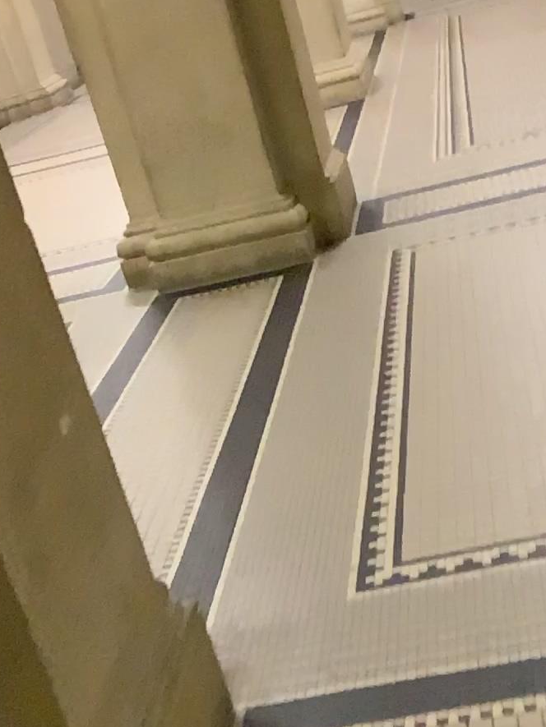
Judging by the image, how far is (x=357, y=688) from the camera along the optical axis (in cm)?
245

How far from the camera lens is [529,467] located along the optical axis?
3114mm

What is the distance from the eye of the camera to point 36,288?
2.12 m

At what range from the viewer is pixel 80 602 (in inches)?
80.4

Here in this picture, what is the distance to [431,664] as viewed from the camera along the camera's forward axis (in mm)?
2459

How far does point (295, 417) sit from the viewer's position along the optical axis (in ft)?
12.6

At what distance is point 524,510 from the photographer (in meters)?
2.92

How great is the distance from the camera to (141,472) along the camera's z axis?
3699mm

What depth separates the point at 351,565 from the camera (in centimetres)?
290
